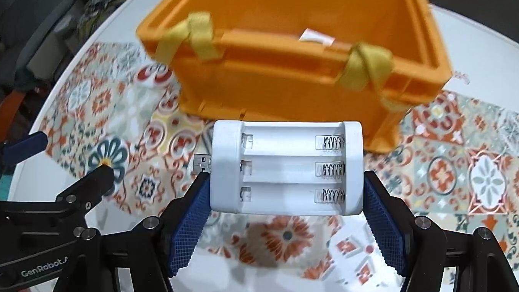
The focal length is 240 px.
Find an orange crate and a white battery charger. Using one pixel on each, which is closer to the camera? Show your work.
Orange crate: at (298, 88), depth ≈ 21.3 cm
White battery charger: at (286, 168), depth ≈ 10.9 cm
Depths: 10.9 < 21.3
Closer: white battery charger
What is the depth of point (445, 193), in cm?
23.7
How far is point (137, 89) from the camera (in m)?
0.337
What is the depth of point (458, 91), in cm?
32.2
